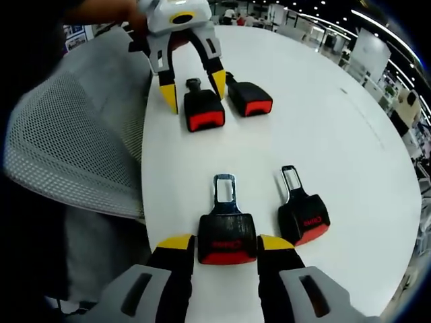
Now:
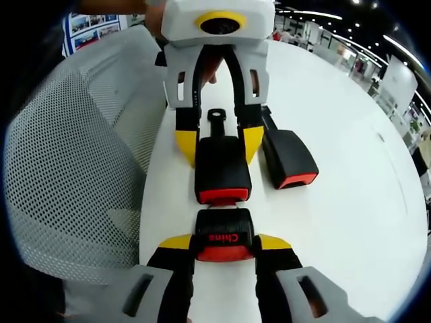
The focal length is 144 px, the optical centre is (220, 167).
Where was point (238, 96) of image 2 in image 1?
[203, 57]
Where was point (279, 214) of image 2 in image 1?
[249, 133]
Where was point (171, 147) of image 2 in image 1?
[159, 105]
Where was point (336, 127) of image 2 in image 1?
[294, 82]
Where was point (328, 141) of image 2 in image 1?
[285, 90]
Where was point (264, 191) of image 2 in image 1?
[234, 120]
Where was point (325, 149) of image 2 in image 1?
[283, 95]
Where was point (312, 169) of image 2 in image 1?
[267, 97]
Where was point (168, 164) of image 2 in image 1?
[159, 116]
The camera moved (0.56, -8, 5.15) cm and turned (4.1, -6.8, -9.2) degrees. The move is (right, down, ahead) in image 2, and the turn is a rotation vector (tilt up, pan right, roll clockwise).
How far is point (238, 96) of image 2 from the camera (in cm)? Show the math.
Match in image 1: (203, 57)
Lens distortion: too large to triangulate
Depth by eye ≈ 13.2 cm
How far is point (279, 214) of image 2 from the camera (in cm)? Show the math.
Match in image 1: (249, 133)
Lens distortion: too large to triangulate
Depth by eye ≈ 14.6 cm
